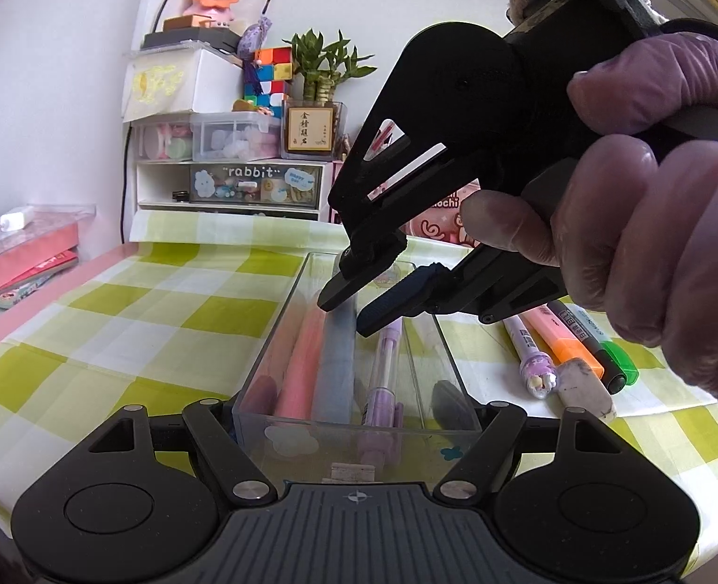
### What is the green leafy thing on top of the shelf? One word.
Plant

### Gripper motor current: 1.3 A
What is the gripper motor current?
1.3 A

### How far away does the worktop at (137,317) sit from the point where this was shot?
20.7 cm

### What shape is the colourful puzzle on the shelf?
It is a cube.

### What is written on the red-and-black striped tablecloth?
The tablecloth isn't red and black striped; it is yellow-green and white checked, and no writing is visible on it.

